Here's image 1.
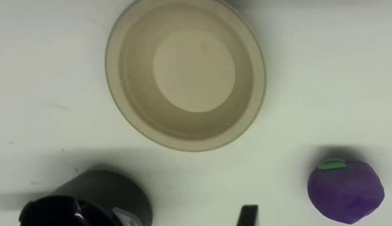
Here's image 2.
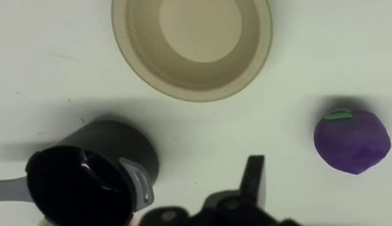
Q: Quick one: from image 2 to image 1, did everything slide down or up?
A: Down
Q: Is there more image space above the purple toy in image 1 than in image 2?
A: Yes
